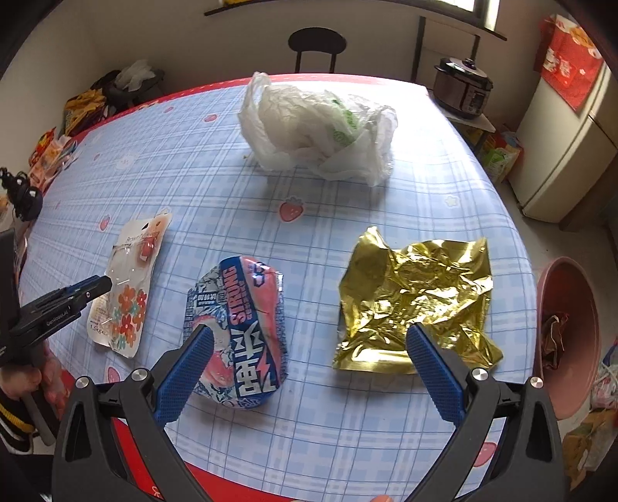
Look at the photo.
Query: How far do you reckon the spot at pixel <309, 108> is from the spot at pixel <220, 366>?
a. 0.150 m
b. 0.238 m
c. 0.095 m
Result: b
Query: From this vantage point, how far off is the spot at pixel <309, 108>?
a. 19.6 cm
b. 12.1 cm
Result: a
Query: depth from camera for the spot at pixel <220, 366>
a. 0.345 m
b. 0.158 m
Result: b
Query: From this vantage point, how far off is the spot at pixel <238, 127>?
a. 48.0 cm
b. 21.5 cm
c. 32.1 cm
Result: c
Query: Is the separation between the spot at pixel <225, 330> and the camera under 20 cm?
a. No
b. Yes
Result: b
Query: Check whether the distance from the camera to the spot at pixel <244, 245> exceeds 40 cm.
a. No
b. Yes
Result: a
